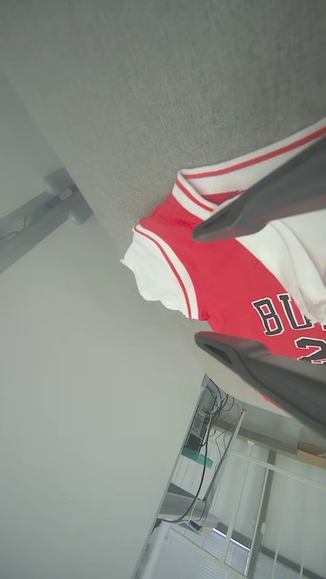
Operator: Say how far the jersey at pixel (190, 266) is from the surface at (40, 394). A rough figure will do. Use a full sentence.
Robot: Measured in 3D, the distance from the jersey at pixel (190, 266) to the surface at (40, 394) is 446mm.
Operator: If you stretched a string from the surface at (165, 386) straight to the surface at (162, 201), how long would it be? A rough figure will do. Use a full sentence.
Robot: Between the surface at (165, 386) and the surface at (162, 201), the distance is 764mm.
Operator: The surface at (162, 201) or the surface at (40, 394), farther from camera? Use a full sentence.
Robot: Ranking the surface at (162, 201) and the surface at (40, 394) by depth, the farther comes out as the surface at (40, 394).
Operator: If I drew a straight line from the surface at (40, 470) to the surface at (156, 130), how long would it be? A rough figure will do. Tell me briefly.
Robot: Straight-line distance, the surface at (40, 470) to the surface at (156, 130): 653mm.
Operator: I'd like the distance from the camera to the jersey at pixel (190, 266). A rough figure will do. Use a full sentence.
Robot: From the lens, the jersey at pixel (190, 266) is about 232mm away.
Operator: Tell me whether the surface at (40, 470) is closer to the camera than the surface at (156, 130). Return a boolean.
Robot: False
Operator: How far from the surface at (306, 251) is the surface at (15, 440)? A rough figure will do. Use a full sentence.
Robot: A string stretched from the surface at (15, 440) to the surface at (306, 251) would measure 583mm.
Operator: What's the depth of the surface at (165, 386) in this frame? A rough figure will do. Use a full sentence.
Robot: The distance between the lens and the surface at (165, 386) is 825mm.
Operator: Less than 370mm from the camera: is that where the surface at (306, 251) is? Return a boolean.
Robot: True
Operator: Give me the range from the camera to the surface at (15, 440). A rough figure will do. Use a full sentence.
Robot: The photo places the surface at (15, 440) at a depth of 418mm.
